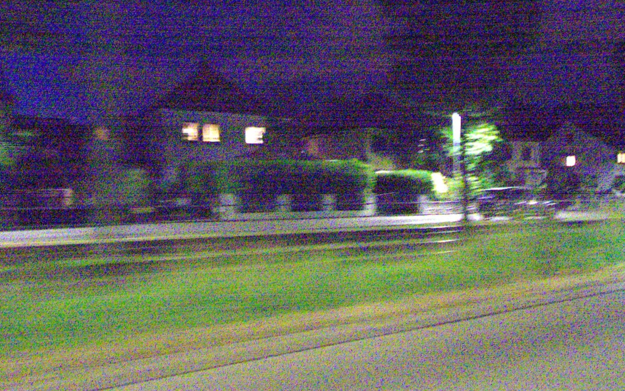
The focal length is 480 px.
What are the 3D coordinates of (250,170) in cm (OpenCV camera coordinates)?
(-296, -113, 2257)

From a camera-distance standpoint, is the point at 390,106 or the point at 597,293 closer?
the point at 597,293

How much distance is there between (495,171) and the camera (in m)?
35.9

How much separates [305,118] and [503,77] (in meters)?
30.6

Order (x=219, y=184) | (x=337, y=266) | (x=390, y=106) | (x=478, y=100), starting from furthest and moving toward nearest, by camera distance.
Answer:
(x=390, y=106) → (x=219, y=184) → (x=478, y=100) → (x=337, y=266)

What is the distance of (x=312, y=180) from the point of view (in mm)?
24808

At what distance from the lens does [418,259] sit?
726 centimetres

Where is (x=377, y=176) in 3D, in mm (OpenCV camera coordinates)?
(4017, -1178, 30398)

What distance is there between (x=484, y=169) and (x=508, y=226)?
27.0 metres

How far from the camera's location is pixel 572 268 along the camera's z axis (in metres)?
8.04

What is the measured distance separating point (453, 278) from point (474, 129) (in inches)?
1085

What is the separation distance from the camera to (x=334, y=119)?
4439cm

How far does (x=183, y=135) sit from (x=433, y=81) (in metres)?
17.4

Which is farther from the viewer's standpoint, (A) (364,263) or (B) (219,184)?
(B) (219,184)

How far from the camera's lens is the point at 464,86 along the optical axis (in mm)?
20371

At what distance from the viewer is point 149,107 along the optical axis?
30113mm

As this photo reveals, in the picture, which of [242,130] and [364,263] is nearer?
[364,263]

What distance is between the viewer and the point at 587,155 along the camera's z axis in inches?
2400

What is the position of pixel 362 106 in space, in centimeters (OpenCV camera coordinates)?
(438, -754, 4253)

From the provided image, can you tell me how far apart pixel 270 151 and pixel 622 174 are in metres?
53.8

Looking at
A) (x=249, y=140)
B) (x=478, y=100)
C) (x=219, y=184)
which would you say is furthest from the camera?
(x=249, y=140)

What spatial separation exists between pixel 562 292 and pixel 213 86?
1194 inches

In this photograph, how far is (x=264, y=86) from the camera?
55.1 m
